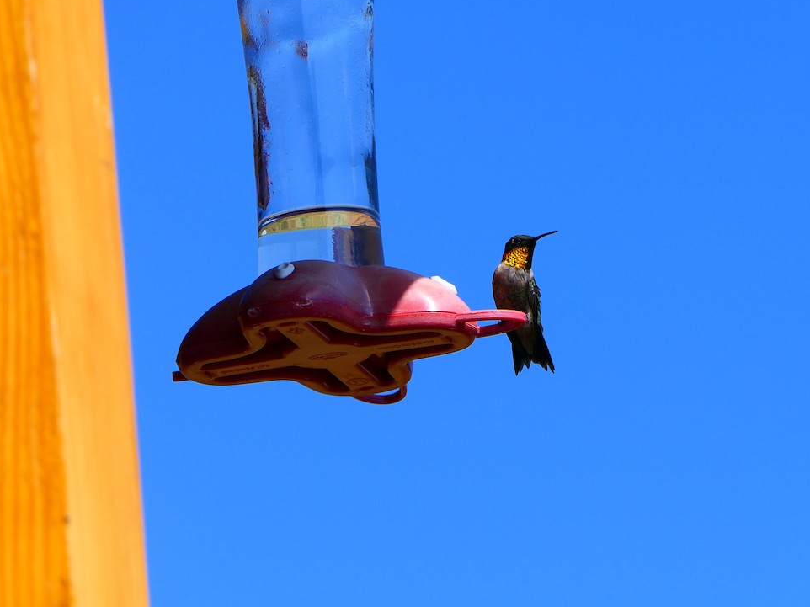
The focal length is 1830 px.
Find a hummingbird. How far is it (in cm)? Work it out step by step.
Location: (522, 300)
Opposite edges: (513, 236), (530, 367)
Apparent span = √((530 - 513)² + (367 - 236)²) = 132 px
Physical span ≈ 7.4 cm
Depth = focal length · physical span / apparent span = 1830 · 7.4 / 132 = 102.6 cm
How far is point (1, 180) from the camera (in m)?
0.368
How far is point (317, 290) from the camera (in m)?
0.524
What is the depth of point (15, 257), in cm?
36.7
